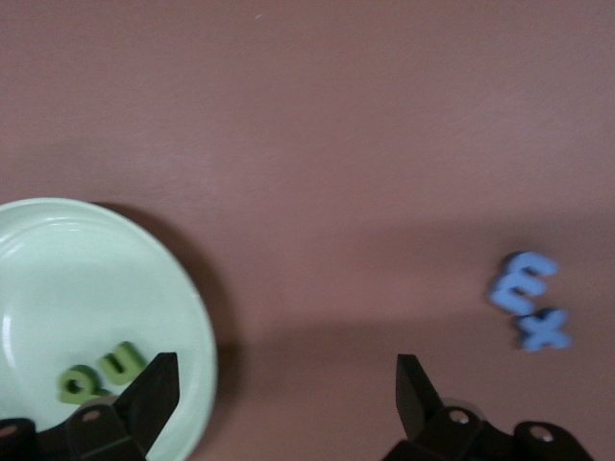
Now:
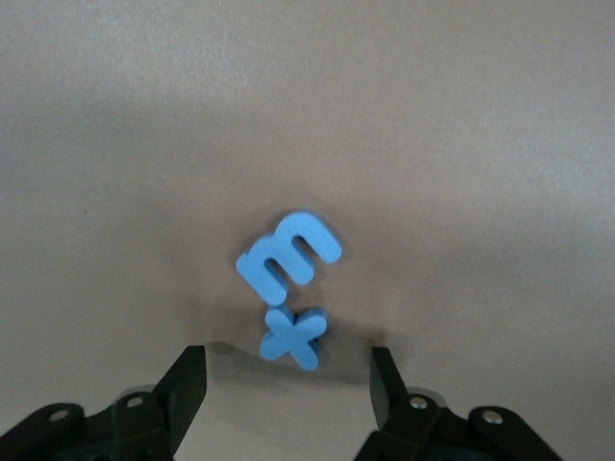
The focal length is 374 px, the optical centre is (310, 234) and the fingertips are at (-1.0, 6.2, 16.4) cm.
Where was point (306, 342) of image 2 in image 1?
[556, 330]
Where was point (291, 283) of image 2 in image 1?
[531, 297]
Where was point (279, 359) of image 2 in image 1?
[539, 348]
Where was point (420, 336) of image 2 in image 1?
out of view
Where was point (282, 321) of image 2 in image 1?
[532, 323]
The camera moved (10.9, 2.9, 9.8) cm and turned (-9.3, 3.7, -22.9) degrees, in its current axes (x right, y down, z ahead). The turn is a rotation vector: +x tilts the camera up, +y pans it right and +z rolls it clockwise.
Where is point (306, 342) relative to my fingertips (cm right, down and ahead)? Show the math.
In image 1: (556, 330)
Lens distortion: small
Corrected for the turn = (556, 330) rotated by (9.3, -3.7, 22.9) degrees = (473, 342)
Disparity in x = 473 - 306 = 167 px
Pixels from centre = 473 - 310 = 163 px
Depth = (focal length × move right - pixels from centre × move ahead) / disparity = (374 × 10.9 - 163 × 9.8) / 167 = (4076.6 - 1597.4) / 167 = 2479.2 / 167 = 14.8 cm
Right of the camera = (x - centre x) × depth / focal length = (306 - 310) × 14.8 / 374 = -0.2 cm
Down from the camera = (y - centre y) × depth / focal length = (342 - 234) × 14.8 / 374 = 4.3 cm
From the fingertips = (right, down, depth) - fingertips = (-0.2, 4.3, 14.8) - (-1.0, 6.2, 16.4) = (0.8, -1.9, -1.6) cm
Would the fingertips close on that exact spot? no
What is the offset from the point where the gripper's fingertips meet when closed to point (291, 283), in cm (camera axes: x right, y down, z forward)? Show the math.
In image 1: (531, 297)
Lens distortion: small
Corrected for the turn = (531, 297) rotated by (9.3, -3.7, 22.9) degrees = (467, 307)
Disparity in x = 467 - 291 = 176 px
Pixels from centre = 467 - 310 = 157 px
Depth = (focal length × move right - pixels from centre × move ahead) / disparity = (374 × 10.9 - 157 × 9.8) / 176 = (4076.6 - 1538.6) / 176 = 2538 / 176 = 14.4 cm
Right of the camera = (x - centre x) × depth / focal length = (291 - 310) × 14.4 / 374 = -0.7 cm
Down from the camera = (y - centre y) × depth / focal length = (283 - 234) × 14.4 / 374 = 1.9 cm
From the fingertips = (right, down, depth) - fingertips = (-0.7, 1.9, 14.4) - (-1.0, 6.2, 16.4) = (0.3, -4.3, -2.0) cm
Would the fingertips close on that exact spot? no
